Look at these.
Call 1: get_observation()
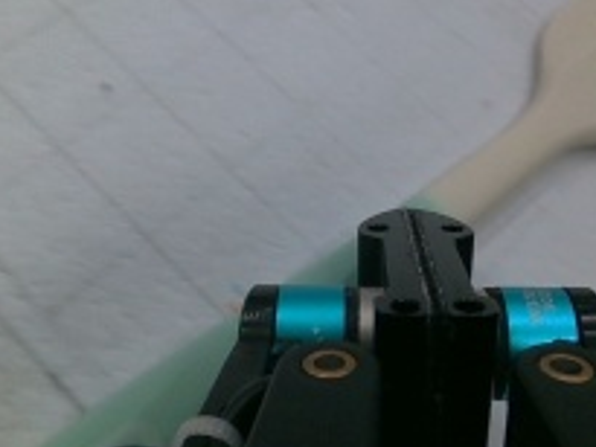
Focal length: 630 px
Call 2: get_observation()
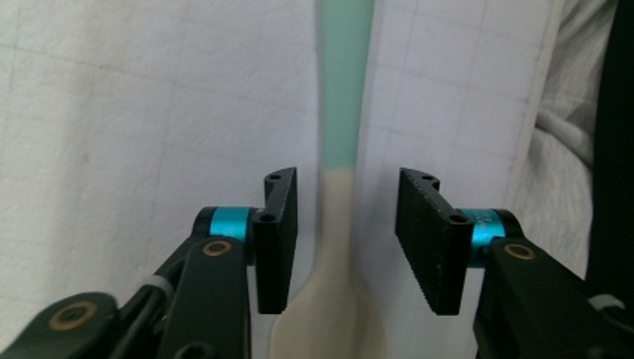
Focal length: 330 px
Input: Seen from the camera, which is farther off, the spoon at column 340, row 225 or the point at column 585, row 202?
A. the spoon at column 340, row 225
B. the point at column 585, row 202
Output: B.
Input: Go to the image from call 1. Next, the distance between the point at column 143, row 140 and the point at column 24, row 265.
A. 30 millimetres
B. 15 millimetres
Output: A.
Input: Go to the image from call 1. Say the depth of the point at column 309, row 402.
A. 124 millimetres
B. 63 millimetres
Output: B.
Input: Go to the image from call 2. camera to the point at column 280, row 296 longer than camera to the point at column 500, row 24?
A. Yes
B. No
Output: B.
